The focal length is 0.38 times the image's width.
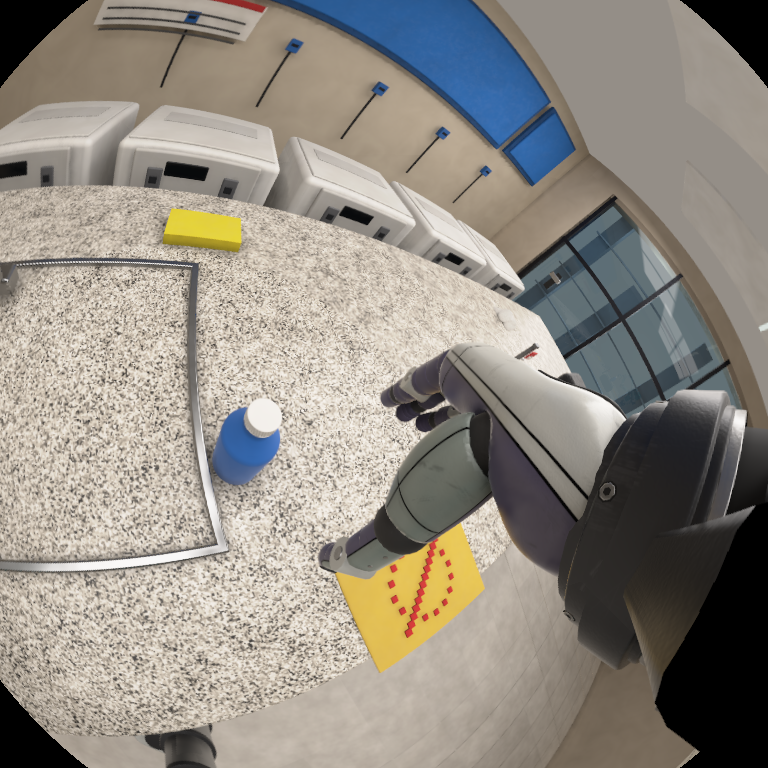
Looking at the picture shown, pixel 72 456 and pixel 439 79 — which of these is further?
pixel 439 79

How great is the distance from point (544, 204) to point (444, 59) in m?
2.741

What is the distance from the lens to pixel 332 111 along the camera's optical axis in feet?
5.777

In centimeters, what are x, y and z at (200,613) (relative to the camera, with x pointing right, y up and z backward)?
(-28.1, -35.2, -28.6)

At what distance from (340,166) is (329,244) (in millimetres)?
807

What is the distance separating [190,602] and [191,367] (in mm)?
412

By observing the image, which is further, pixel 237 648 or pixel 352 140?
pixel 352 140

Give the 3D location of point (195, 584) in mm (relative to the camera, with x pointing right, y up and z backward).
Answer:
(-290, -309, -309)

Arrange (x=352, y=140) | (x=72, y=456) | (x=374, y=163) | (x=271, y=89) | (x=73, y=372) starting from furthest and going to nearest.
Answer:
(x=374, y=163) → (x=352, y=140) → (x=271, y=89) → (x=73, y=372) → (x=72, y=456)

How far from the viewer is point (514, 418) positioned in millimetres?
68

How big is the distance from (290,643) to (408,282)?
1.227 m

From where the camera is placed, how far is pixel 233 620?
1.017 ft

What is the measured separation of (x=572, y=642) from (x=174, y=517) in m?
4.179

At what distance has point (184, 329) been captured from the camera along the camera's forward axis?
0.499m

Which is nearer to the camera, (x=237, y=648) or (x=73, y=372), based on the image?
(x=237, y=648)

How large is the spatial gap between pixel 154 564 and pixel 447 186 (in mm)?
3962

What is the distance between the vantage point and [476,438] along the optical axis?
0.259 ft

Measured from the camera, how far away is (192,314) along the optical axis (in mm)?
512

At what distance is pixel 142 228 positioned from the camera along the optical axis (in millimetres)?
509

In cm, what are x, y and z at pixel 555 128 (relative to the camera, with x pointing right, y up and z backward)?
(207.1, 308.6, -211.9)

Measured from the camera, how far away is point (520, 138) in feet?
7.552

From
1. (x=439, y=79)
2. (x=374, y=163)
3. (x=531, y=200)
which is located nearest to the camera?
(x=439, y=79)

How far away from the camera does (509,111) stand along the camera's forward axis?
6.302ft
